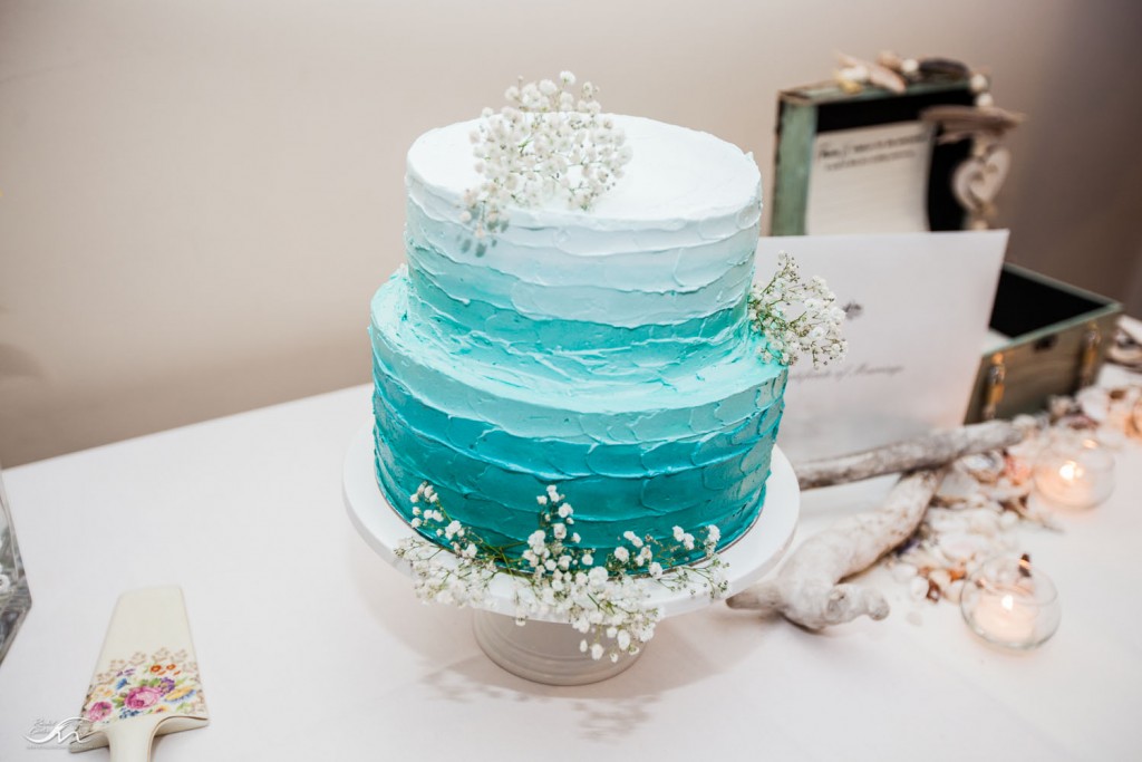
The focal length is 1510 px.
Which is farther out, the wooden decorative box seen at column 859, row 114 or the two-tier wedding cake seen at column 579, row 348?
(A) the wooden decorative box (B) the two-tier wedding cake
A
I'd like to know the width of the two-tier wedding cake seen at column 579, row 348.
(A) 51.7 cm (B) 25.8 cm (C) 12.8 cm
B
